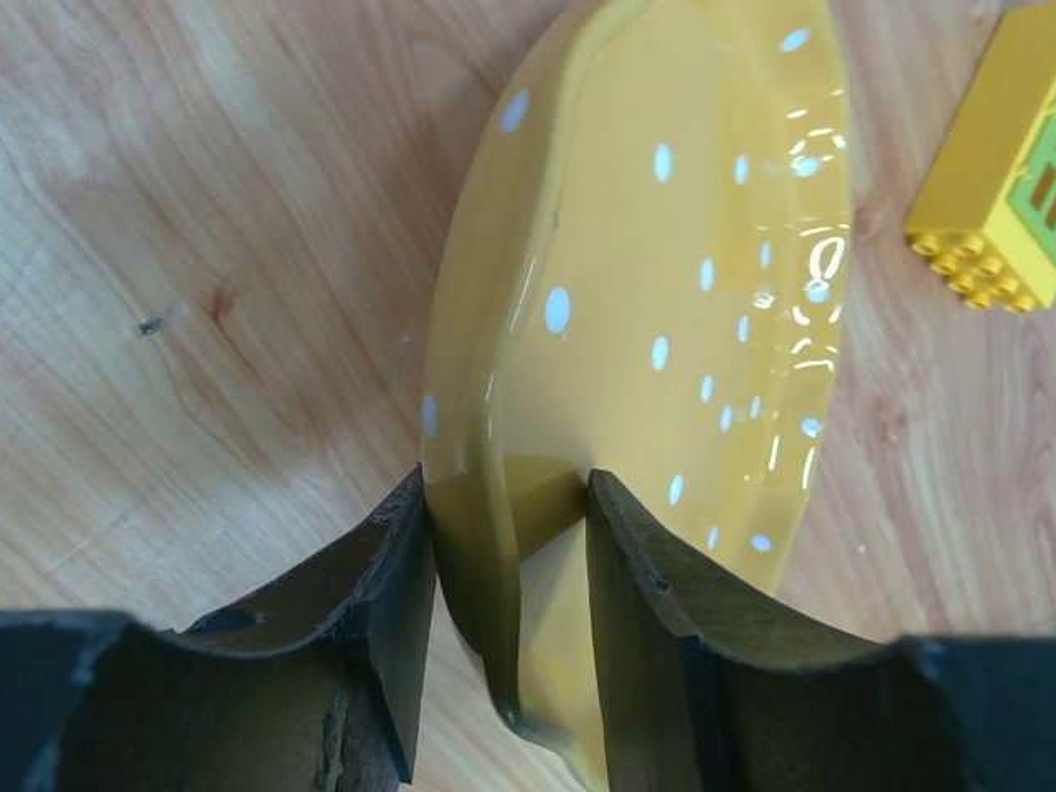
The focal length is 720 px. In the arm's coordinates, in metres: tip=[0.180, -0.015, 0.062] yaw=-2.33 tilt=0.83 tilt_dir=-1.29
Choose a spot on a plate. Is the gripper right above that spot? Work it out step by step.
Plate: at (636, 329)
Going straight down, the gripper lands at: (512, 486)
Offset right in the picture ≈ 0.043 m
Offset up in the picture ≈ 0.029 m
Picture right, in the arm's axes = (cos(yaw), sin(yaw)) = (cos(-2.33), sin(-2.33)) = (-0.688, -0.725)
Picture up, in the arm's axes = (-sin(yaw), cos(yaw)) = (0.725, -0.688)
Move = offset right × picture right + offset up × picture up = 0.043 × (-0.688, -0.725) + 0.029 × (0.725, -0.688) = (-0.009, -0.051) m
Goal = tip + move = (0.180, -0.015) + (-0.009, -0.051) = (0.171, -0.066) m
Distance to move = √((-0.009)² + (-0.051)²) = 0.052 m
Lined up (within 0.02 m)? 0.052 ≥ 0.02, so no
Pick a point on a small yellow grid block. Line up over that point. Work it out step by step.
Small yellow grid block: at (1008, 202)
Going straight down, the gripper lands at: (512, 486)
Offset right in the picture ≈ 0.212 m
Offset up in the picture ≈ 0.069 m
Picture right, in the arm's axes = (cos(yaw), sin(yaw)) = (cos(-2.33), sin(-2.33)) = (-0.688, -0.725)
Picture up, in the arm's axes = (-sin(yaw), cos(yaw)) = (0.725, -0.688)
Move = offset right × picture right + offset up × picture up = 0.212 × (-0.688, -0.725) + 0.069 × (0.725, -0.688) = (-0.096, -0.201) m
Goal = tip + move = (0.180, -0.015) + (-0.096, -0.201) = (0.084, -0.216) m
Distance to move = √((-0.096)² + (-0.201)²) = 0.223 m
Lined up before moving (within 0.02 m)? 0.223 ≥ 0.02, so no
